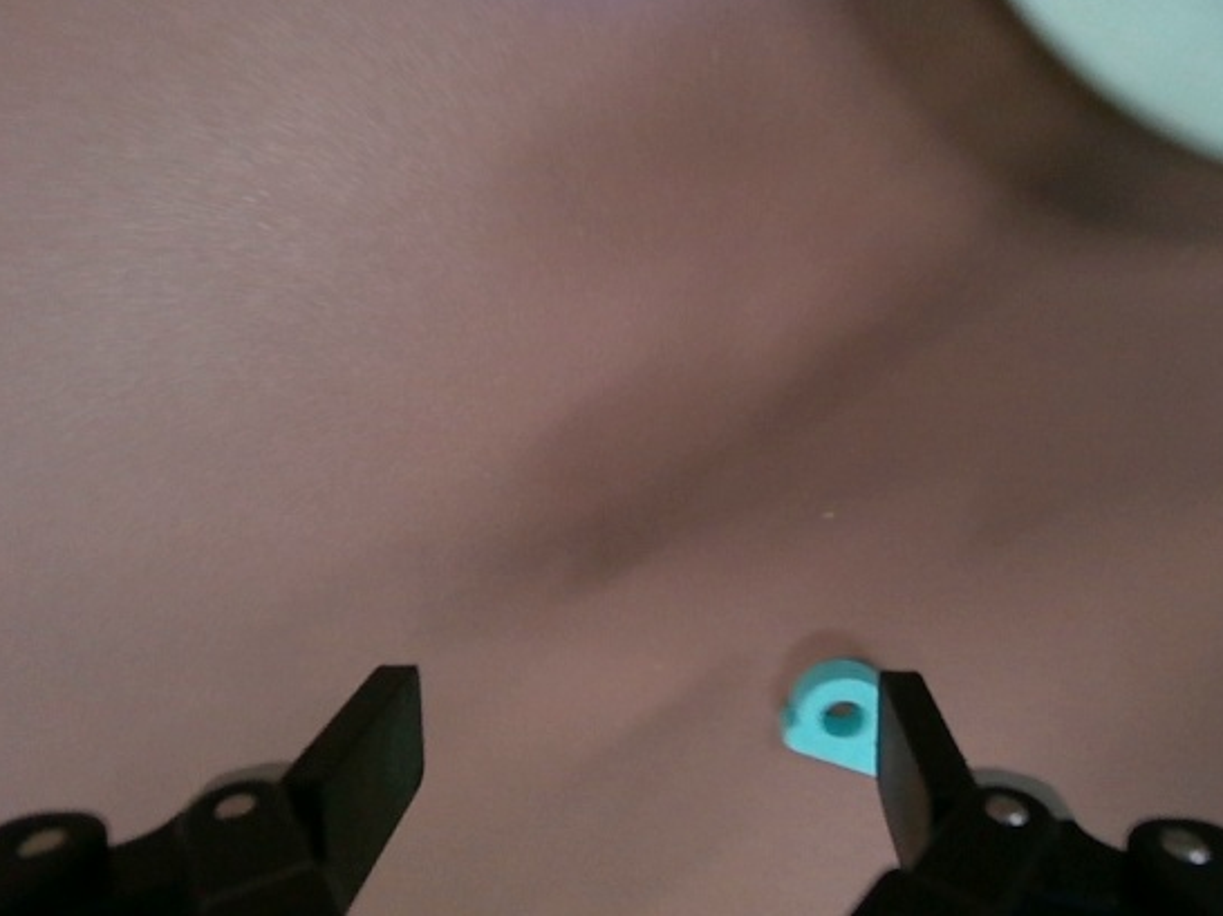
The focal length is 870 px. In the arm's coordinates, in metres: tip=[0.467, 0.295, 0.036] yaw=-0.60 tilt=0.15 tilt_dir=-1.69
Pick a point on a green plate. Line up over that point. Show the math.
Green plate: at (1201, 1)
Going straight down, the gripper lands at: (652, 589)
Error right in the picture ≈ 0.112 m
Error up in the picture ≈ 0.129 m
Picture right, in the arm's axes = (cos(yaw), sin(yaw)) = (cos(-0.60), sin(-0.60)) = (0.825, -0.565)
Picture up, in the arm's axes = (-sin(yaw), cos(yaw)) = (0.565, 0.825)
Move = error right × picture right + error up × picture up = 0.112 × (0.825, -0.565) + 0.129 × (0.565, 0.825) = (0.165, 0.043) m
Target = tip + move = (0.467, 0.295) + (0.165, 0.043) = (0.632, 0.338) m
Distance to move = √(0.165² + 0.043²) = 0.171 m
Lined up before the move (within 0.02 m)? 0.171 ≥ 0.02, so no
